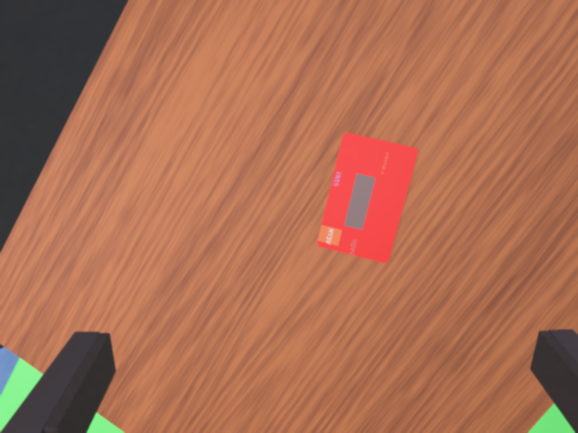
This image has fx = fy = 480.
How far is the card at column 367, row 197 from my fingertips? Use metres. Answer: 0.239 metres.
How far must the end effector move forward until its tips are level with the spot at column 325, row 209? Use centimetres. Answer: 23.2 centimetres.
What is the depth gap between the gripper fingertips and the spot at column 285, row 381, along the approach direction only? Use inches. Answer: 8.1 inches.
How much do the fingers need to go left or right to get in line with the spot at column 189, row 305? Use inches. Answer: 3.4 inches to the left.
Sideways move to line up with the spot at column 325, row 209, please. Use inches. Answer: 0.8 inches to the right.
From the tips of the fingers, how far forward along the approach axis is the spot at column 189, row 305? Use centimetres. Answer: 23.3 centimetres.
